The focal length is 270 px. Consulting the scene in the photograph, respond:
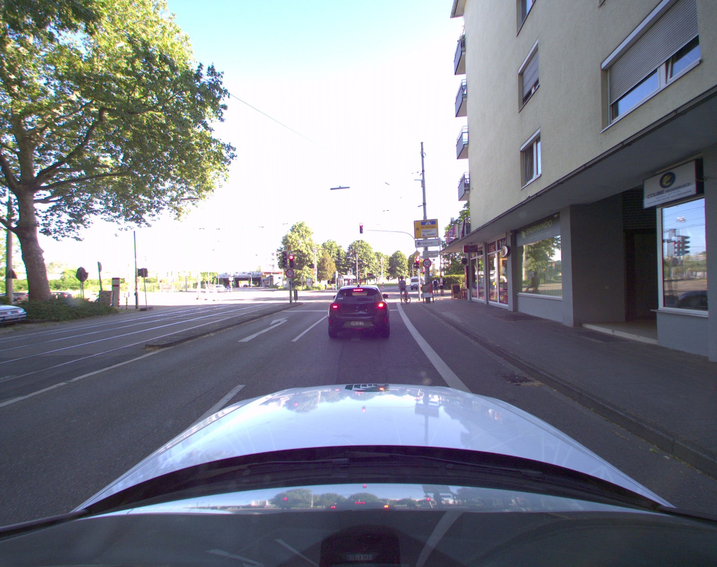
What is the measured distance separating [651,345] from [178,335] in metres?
10.7

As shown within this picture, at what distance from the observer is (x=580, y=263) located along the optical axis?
7.03 m

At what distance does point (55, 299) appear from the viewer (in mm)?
14487

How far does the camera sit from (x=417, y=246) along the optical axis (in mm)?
17575

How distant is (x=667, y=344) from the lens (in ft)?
15.6

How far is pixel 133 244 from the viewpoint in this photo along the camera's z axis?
19.2 m

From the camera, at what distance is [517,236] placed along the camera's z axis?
33.9 ft

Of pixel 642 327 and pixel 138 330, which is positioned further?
pixel 138 330

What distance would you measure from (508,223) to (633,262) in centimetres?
340

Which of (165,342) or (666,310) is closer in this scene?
(666,310)

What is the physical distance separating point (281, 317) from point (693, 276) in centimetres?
1186

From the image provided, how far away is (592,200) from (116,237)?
92.4 ft

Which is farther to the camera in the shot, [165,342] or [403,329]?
[403,329]

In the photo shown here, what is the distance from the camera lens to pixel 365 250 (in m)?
74.7

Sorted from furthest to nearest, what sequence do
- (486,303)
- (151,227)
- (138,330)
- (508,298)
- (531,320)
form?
(151,227)
(486,303)
(508,298)
(138,330)
(531,320)

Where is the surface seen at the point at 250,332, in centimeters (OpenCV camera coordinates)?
(-352, 154, 833)

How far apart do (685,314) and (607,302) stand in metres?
2.68

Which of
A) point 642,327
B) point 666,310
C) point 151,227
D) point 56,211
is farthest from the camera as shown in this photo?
point 151,227

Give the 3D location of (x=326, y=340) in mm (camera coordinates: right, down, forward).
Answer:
(-984, 1545, 7159)

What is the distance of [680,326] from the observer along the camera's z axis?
4.54 metres

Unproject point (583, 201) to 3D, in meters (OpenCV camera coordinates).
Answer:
(5.59, -2.02, 6.82)

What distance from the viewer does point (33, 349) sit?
663cm

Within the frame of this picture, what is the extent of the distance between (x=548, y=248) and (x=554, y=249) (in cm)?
34
